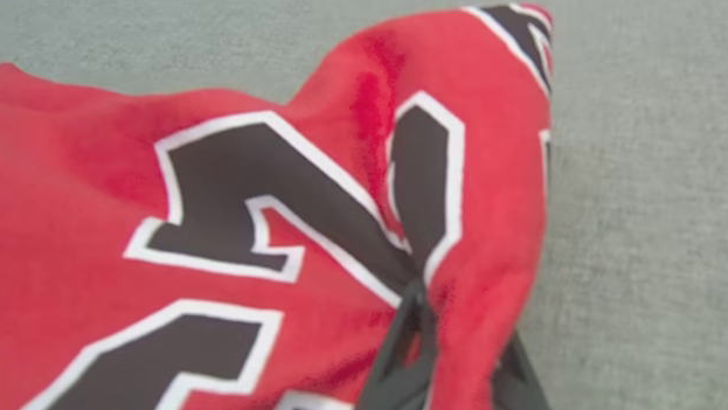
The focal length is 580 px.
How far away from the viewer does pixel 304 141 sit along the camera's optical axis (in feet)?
0.424

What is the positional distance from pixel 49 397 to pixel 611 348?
10.8 centimetres

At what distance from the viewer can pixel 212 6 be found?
0.256 metres

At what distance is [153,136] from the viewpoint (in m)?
0.149

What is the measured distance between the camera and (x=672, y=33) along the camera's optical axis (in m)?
0.189

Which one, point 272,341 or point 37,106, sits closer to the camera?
point 272,341

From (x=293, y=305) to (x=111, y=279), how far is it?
0.041m

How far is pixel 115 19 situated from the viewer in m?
0.263

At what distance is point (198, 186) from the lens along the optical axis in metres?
0.143

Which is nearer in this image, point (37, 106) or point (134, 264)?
point (134, 264)

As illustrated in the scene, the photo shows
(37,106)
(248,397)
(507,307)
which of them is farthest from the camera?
(37,106)

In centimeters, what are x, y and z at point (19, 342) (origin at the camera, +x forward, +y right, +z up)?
(12.3, -6.8, -2.8)

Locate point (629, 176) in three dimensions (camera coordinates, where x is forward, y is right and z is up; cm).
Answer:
(14.2, 6.9, 0.8)

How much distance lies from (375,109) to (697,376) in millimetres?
89

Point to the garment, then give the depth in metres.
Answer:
(7, 315), 0.127 metres

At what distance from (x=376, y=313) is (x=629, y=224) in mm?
66

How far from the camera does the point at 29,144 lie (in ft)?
0.527

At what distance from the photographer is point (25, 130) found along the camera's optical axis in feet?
0.539
